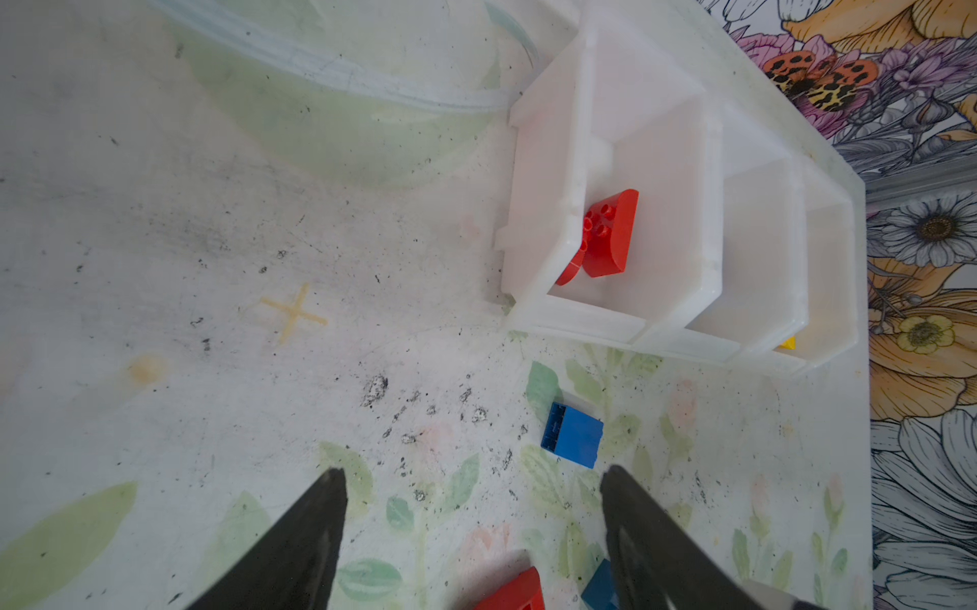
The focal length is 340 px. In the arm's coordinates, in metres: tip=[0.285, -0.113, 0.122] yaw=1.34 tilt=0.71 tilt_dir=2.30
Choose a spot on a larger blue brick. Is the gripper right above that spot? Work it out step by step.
Larger blue brick: pixel (572, 434)
Going straight down, the gripper lands at: (392, 408)
Offset right in the picture ≈ 0.119 m
Offset up in the picture ≈ -0.026 m
Picture right, in the arm's axes = (cos(yaw), sin(yaw)) = (cos(1.34), sin(1.34)) = (0.229, 0.973)
Picture up, in the arm's axes = (-sin(yaw), cos(yaw)) = (-0.973, 0.229)
Move = offset right × picture right + offset up × picture up = 0.119 × (0.229, 0.973) + (-0.026) × (-0.973, 0.229) = (0.053, 0.110) m
New position = tip + move = (0.285, -0.113) + (0.053, 0.110) = (0.338, -0.003) m
Length of the move = √(0.053² + 0.110²) = 0.122 m
Lined up (within 0.02 m)? 0.122 ≥ 0.02, so no
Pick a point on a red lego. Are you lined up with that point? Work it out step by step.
Red lego: pixel (608, 235)
Going straight down, the gripper lands at: (392, 408)
Offset right in the picture ≈ 0.146 m
Offset up in the picture ≈ 0.103 m
Picture right, in the arm's axes = (cos(yaw), sin(yaw)) = (cos(1.34), sin(1.34)) = (0.229, 0.973)
Picture up, in the arm's axes = (-sin(yaw), cos(yaw)) = (-0.973, 0.229)
Move = offset right × picture right + offset up × picture up = 0.146 × (0.229, 0.973) + 0.103 × (-0.973, 0.229) = (-0.067, 0.166) m
New position = tip + move = (0.285, -0.113) + (-0.067, 0.166) = (0.218, 0.053) m
Length of the move = √((-0.067)² + 0.166²) = 0.179 m
Lined up (within 0.02 m)? 0.179 ≥ 0.02, so no
